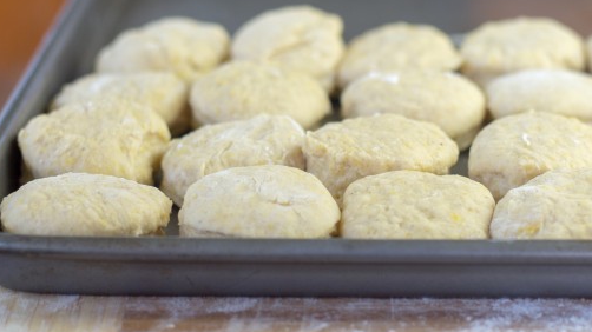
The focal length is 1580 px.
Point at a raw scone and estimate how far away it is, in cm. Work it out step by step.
Position in the image: (85, 207)
Opposite edges: (0, 207), (171, 207)
Apparent size = 171 − 0 = 171 px
Physical size ≈ 6.7 cm
Depth = focal length × physical size ÷ apparent size = 1580 × 6.7 ÷ 171 = 61.9 cm
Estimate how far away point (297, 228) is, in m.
0.611
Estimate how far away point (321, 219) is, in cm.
61.7
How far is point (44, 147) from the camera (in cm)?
66.2
